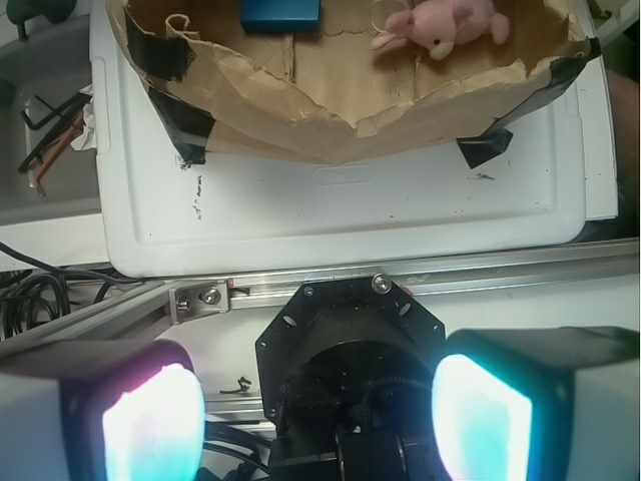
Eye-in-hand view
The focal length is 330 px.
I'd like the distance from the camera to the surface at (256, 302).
around 10.4 inches
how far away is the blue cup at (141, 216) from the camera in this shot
no blue cup visible
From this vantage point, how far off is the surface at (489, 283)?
around 10.2 inches
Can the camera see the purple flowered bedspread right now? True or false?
false
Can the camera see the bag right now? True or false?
true
